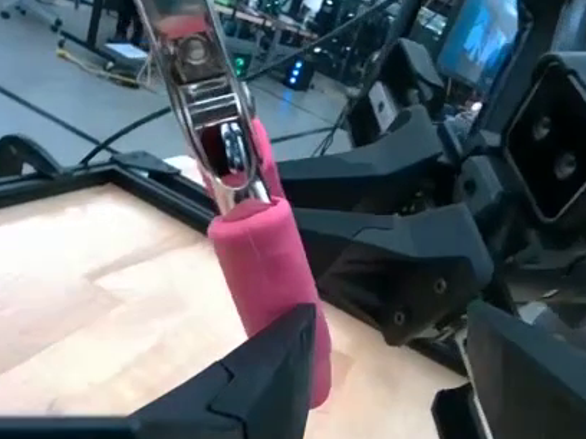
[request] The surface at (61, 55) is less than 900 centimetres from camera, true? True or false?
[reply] true
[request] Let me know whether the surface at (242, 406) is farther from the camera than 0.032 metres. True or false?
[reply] true
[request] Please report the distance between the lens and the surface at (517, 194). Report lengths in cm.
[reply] 16.2
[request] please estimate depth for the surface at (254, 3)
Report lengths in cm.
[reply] 503.3
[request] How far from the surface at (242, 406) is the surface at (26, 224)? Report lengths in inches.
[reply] 17.5
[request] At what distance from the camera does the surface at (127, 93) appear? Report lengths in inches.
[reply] 153.5
